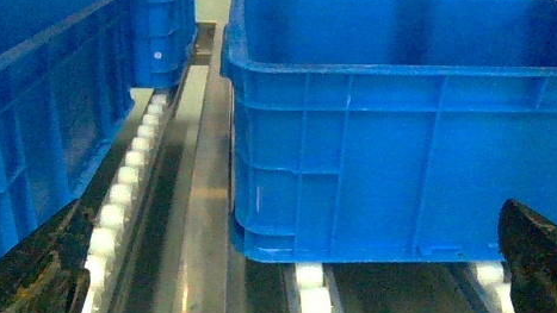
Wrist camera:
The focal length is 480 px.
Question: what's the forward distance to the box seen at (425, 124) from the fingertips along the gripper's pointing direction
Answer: 0.200 metres.

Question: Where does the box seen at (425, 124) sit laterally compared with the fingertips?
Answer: Right: 0.108 metres.

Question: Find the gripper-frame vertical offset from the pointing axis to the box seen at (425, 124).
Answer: Down: 0.102 metres.

